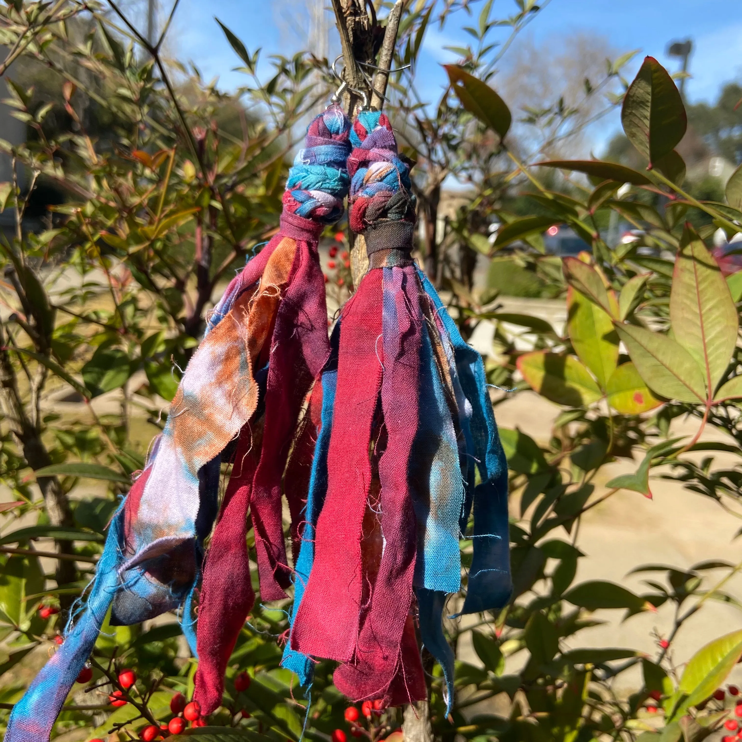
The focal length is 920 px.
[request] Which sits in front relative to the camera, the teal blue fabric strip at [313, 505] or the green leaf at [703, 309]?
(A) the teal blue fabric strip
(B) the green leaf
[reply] (A) the teal blue fabric strip
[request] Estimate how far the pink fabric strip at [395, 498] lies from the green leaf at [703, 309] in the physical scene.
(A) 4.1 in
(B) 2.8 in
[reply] (A) 4.1 in
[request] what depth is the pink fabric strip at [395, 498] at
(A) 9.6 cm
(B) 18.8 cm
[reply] (B) 18.8 cm
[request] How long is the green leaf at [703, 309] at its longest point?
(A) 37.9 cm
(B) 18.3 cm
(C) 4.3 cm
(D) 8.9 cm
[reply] (C) 4.3 cm
